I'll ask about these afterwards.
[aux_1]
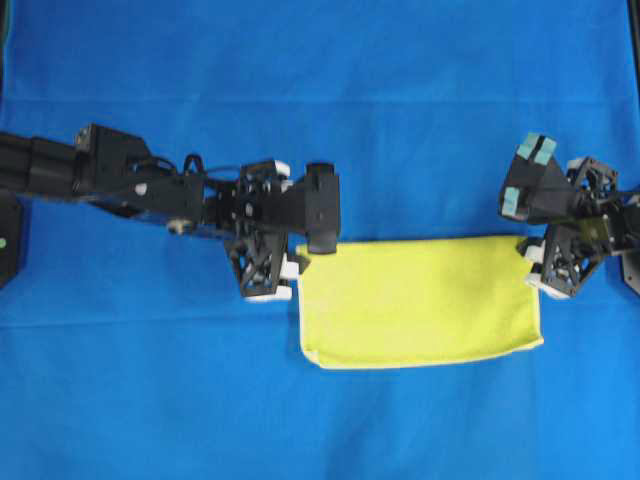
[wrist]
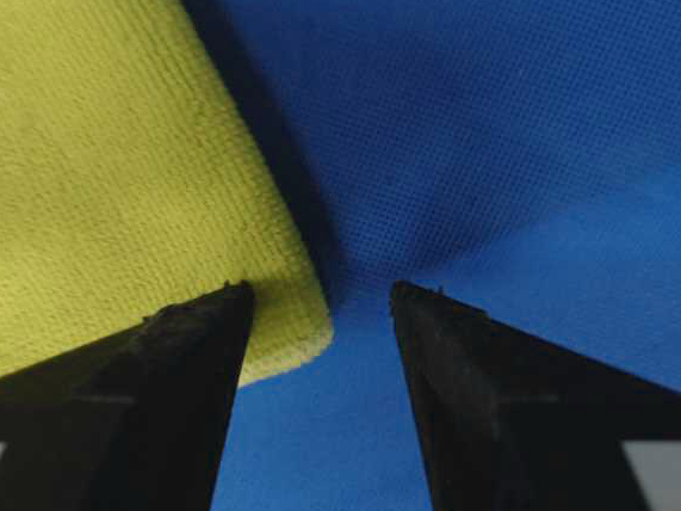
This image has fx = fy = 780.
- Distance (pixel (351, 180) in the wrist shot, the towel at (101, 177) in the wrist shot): 0.049 m.
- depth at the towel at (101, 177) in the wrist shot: 0.149 m.
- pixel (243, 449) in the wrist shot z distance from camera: 0.175 m.
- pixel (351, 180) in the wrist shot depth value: 0.160 m.
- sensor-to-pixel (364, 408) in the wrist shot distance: 0.173 m.
